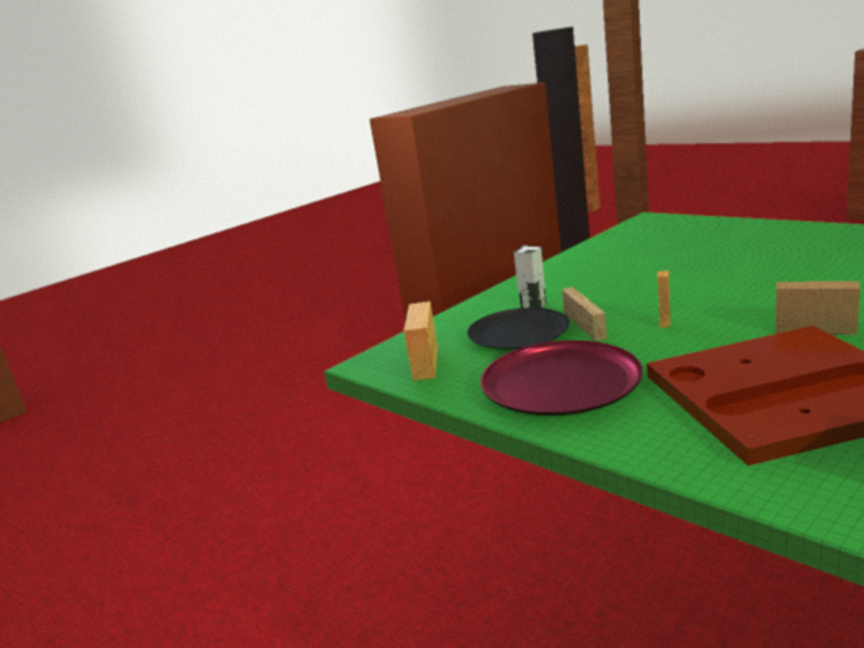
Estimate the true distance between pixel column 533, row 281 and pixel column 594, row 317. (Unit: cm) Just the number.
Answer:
16
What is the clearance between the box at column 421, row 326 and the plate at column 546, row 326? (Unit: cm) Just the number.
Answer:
5
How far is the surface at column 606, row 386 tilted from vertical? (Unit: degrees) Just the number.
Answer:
90
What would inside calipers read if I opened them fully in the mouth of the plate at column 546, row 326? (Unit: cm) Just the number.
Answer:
14
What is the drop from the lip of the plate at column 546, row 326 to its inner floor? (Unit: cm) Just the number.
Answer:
1
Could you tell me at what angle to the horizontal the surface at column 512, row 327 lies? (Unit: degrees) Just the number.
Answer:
0
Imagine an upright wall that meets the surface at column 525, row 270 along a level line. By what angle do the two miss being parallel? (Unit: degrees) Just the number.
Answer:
1
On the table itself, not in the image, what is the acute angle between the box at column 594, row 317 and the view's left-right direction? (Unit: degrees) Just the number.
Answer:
80
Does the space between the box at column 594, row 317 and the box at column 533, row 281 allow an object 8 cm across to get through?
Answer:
no
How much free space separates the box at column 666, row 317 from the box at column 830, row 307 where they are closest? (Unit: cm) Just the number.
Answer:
13
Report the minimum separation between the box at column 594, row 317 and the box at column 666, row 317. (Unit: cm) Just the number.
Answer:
8
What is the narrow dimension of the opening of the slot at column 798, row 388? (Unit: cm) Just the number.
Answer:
5
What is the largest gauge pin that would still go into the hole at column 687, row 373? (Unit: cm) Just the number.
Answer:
4
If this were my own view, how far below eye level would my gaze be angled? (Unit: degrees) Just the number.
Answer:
21
